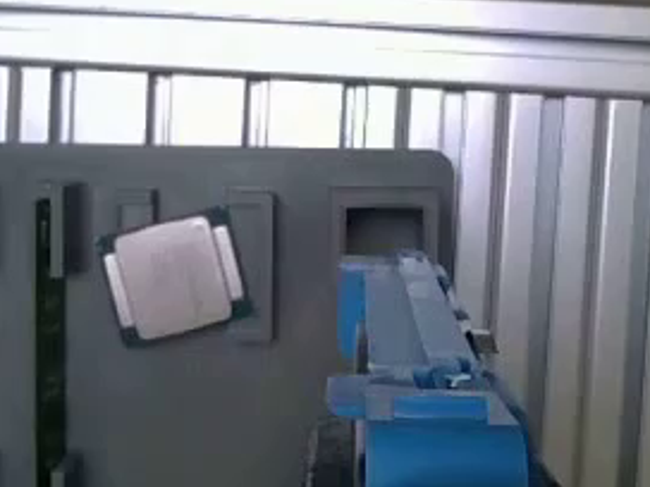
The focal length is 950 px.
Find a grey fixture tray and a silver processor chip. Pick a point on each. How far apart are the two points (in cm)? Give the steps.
Grey fixture tray: at (3, 411), depth: about 37.2 cm
Silver processor chip: at (173, 278), depth: about 36.4 cm
Gap in the image plane: about 8.7 cm
Depth gap = 37.2 - 36.4 = 0.8 cm
Distance = sqrt(gap in the image plane^2 + depth gap^2) = sqrt(8.7^2 + 0.8^2) = 8.7 cm
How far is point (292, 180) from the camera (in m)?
0.379
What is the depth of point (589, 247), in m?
0.390
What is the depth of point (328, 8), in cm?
38.9
